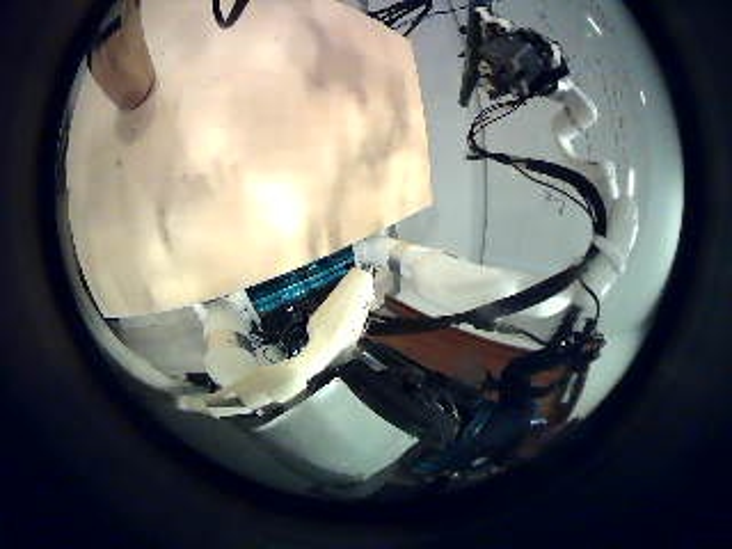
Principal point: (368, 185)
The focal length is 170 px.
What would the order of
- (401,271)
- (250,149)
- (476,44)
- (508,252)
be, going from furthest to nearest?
(508,252) → (401,271) → (250,149) → (476,44)

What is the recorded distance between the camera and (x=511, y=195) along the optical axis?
0.850 metres

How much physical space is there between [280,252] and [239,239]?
9.1 centimetres

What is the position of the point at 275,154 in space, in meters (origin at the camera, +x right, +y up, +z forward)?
(-0.187, 0.063, 0.321)

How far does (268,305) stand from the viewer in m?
0.344

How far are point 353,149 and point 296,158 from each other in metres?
0.160

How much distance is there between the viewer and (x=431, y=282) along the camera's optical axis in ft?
1.051

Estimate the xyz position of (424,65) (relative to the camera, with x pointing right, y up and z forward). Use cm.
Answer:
(40.5, 87.4, 106.1)

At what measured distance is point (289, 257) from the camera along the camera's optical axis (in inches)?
13.38

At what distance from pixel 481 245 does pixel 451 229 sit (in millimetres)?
247

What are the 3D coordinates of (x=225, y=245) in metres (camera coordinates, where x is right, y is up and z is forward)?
(-0.267, -0.113, 0.252)

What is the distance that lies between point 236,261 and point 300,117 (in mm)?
328

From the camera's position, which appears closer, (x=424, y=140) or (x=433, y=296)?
(x=433, y=296)

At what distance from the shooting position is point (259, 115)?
293 millimetres

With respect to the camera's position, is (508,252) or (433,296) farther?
(508,252)

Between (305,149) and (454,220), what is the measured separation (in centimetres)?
115.1

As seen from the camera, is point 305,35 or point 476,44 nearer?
point 476,44

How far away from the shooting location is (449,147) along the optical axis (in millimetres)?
1092

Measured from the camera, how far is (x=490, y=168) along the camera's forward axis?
0.918m

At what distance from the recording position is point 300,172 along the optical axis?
360 mm

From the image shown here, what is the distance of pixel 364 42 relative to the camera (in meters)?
0.471

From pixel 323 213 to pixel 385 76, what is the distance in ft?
1.627

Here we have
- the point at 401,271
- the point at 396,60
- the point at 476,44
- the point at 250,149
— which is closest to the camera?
the point at 476,44
